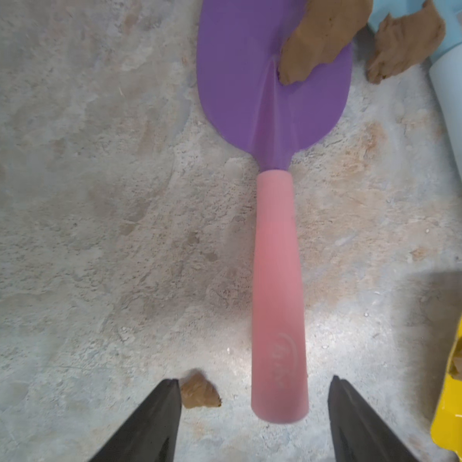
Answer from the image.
Input: If the soil were slid sideways to the nearer side edge of the photo, which edge would it reach, right or left?
A. right
B. left
Output: A.
Input: After the wrist spins the camera 360 degrees about its viewing axis, where does the soil appear, left or right?
A. left
B. right
Output: B.
